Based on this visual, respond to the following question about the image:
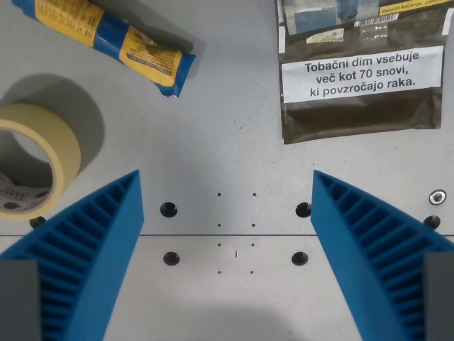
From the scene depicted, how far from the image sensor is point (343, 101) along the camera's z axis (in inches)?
15.41

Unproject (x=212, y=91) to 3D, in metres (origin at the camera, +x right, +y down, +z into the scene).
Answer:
(-0.015, -0.076, 0.392)

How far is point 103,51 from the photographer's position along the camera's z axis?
350mm

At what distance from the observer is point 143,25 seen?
1.206 feet

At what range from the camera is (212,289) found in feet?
1.592

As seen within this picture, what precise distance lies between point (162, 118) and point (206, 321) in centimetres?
25.0

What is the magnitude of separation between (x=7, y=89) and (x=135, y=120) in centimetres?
11.6

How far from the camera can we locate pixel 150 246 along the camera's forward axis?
46.1 centimetres

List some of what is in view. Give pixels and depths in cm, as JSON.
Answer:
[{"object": "grey table", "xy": [227, 142], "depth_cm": 41.2}, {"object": "dark tobacco pouch", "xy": [362, 71], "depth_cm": 38.1}]

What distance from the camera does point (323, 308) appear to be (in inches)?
19.55

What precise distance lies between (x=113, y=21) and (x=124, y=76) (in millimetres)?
54

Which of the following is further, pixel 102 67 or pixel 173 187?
pixel 173 187

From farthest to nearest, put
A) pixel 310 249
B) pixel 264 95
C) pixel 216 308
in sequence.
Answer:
pixel 216 308 > pixel 310 249 > pixel 264 95

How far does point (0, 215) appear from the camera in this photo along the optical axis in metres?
0.384

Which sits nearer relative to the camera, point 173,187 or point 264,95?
point 264,95

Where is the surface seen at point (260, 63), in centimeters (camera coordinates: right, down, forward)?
(2.7, -9.9, 38.2)

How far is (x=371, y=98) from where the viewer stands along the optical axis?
0.390 meters

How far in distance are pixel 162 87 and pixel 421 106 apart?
23.2 centimetres
